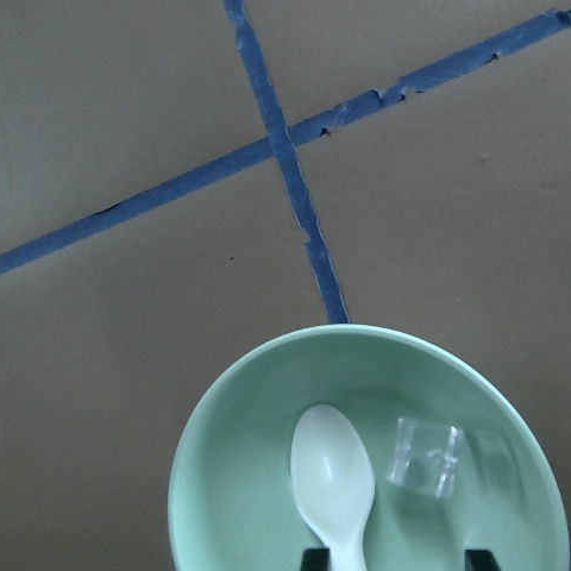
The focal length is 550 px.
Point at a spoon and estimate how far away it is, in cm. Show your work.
Position in the image: (331, 477)
Endpoints: (293, 487), (375, 487)
Apparent span = 375 - 293 = 82 px
Physical span ≈ 3.5 cm
Distance = focal length × physical span / apparent span = 550 × 3.5 / 82 = 23.5 cm
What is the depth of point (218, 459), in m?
0.210
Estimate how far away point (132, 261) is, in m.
0.268
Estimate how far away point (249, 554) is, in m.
0.217
